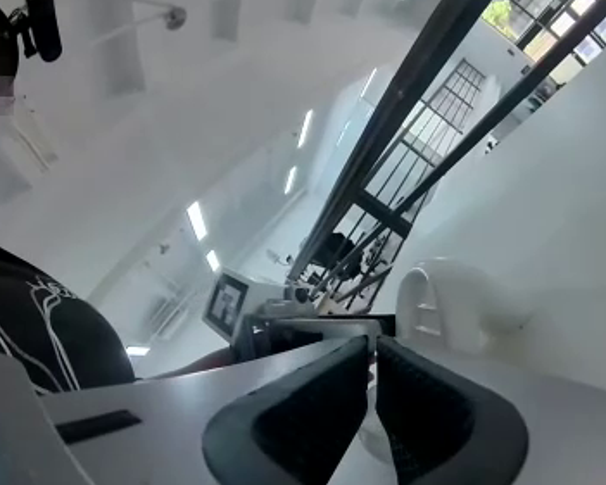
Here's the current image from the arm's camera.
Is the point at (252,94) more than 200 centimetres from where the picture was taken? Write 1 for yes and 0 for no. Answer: 1
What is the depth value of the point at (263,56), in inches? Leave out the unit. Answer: 142.0
